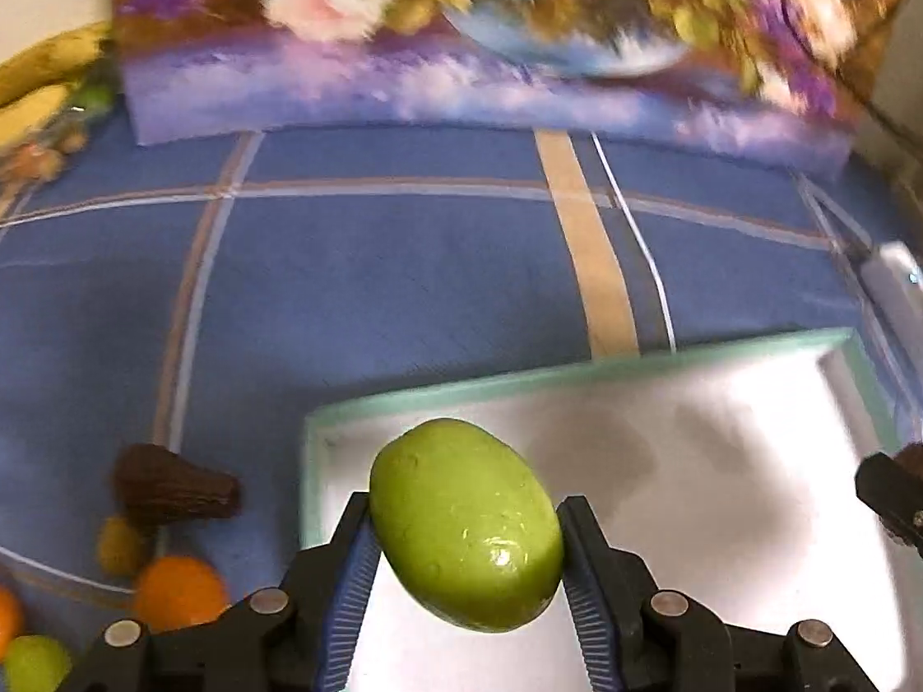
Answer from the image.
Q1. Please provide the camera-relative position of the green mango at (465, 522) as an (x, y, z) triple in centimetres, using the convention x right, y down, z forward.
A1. (0.1, 2.8, 9.0)

